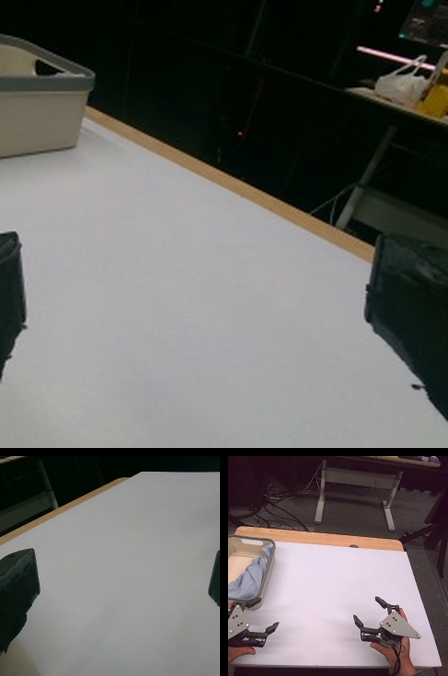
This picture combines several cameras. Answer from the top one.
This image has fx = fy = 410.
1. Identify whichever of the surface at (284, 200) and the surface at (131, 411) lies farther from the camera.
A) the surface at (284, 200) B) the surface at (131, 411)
A
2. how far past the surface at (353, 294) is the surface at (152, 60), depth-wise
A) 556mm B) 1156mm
B
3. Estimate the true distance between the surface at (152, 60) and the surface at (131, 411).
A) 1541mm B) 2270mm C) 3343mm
A
